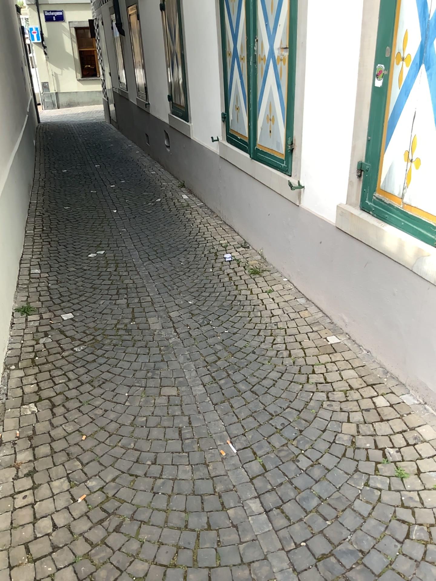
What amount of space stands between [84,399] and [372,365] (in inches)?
63.5

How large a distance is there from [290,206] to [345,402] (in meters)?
1.61

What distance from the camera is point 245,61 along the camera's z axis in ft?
12.9

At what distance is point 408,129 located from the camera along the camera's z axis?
2225mm

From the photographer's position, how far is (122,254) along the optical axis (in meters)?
4.58

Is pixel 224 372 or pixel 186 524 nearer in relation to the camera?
pixel 186 524

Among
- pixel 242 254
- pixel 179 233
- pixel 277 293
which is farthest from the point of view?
pixel 179 233

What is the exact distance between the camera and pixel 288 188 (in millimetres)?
3559

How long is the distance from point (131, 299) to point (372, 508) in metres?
2.35

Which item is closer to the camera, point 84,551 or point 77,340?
point 84,551

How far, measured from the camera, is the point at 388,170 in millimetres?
2428

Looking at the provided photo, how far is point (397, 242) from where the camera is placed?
7.97 ft

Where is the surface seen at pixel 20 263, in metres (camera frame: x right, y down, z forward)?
(-1.73, -0.18, 4.25)

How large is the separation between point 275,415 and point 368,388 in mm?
532

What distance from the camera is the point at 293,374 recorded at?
275 centimetres

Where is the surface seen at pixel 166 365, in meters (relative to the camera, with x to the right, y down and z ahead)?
(-0.31, 0.49, 2.92)

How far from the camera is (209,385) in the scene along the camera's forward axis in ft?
8.97

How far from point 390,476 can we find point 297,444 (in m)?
0.42

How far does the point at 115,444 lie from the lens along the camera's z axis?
2.28 metres

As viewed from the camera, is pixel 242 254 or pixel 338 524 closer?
pixel 338 524

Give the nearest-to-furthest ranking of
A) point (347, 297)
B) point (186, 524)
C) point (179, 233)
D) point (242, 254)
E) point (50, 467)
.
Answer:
point (186, 524) < point (50, 467) < point (347, 297) < point (242, 254) < point (179, 233)

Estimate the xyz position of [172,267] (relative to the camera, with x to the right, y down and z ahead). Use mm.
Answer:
(-393, -145, 4262)

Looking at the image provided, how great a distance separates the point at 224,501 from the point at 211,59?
4175 millimetres
